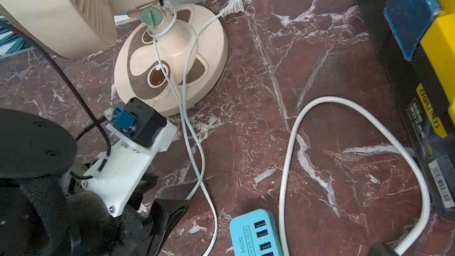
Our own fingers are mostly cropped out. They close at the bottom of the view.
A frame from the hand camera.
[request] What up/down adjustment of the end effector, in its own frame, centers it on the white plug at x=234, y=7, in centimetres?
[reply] You'd move 6.9 cm up.
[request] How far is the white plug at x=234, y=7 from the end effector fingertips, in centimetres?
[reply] Around 42.0 cm, I'd say.
